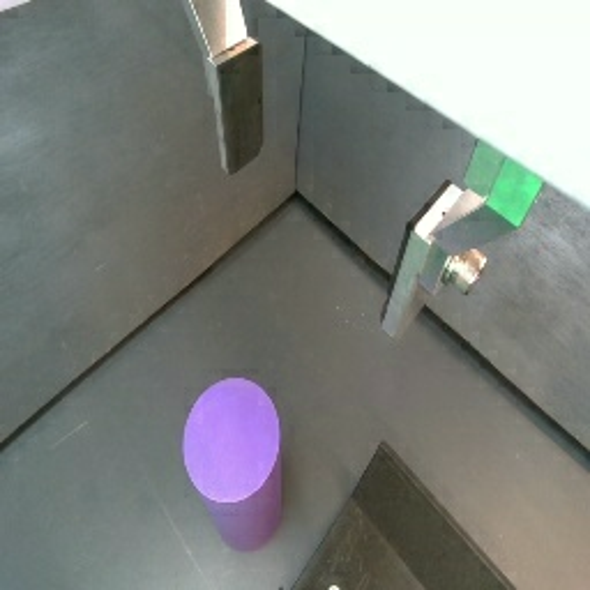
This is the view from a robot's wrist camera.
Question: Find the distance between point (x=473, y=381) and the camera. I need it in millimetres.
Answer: Approximately 312 millimetres

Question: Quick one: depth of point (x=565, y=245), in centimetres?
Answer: Approximately 27.7 centimetres

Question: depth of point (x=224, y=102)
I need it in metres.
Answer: Approximately 0.134 metres

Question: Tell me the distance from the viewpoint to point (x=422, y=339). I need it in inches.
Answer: Approximately 13.0 inches

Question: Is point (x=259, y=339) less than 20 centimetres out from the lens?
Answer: Nope

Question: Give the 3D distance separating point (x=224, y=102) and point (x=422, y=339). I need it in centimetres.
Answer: Approximately 26.0 centimetres

